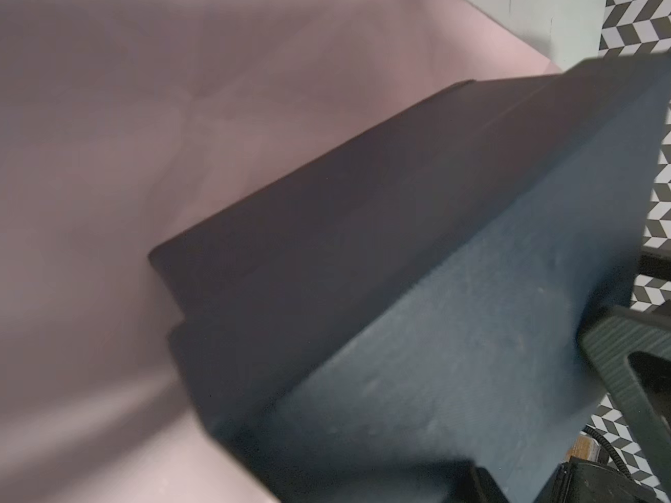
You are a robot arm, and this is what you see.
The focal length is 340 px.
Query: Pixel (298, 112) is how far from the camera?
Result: Maybe 0.13m.
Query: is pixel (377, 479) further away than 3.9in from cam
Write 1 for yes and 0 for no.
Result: 0
